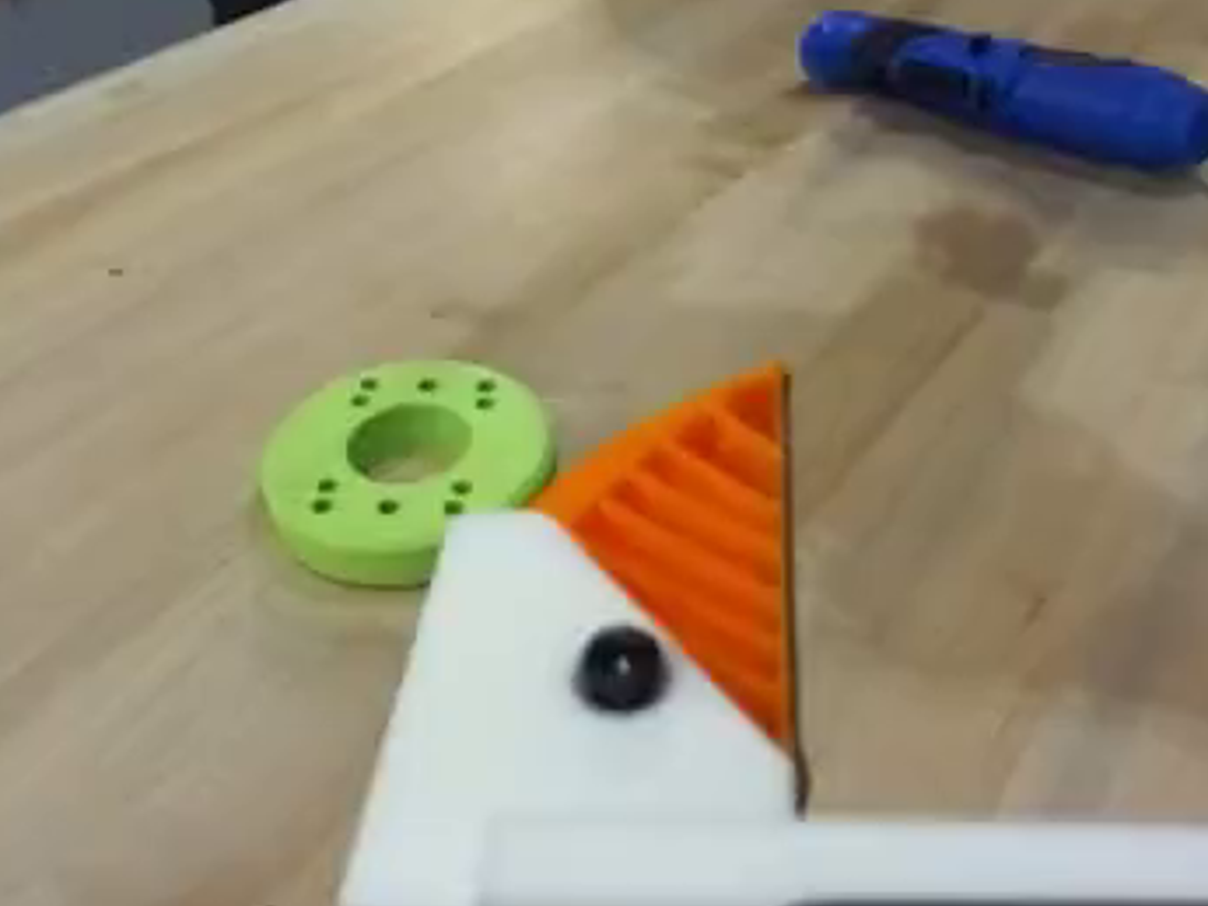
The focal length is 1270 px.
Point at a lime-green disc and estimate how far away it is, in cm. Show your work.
Pixel: (411, 446)
Opposite edges: (293, 548), (506, 379)
Size in pixels = sqrt((506 - 293)^2 + (548 - 379)^2) = 272 px
True size: about 8.8 cm
Depth = focal length * true size / size in pixels = 1270 * 8.8 / 272 = 41.1 cm
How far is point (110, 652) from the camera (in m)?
0.355
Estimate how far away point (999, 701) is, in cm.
35.3
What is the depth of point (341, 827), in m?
0.316
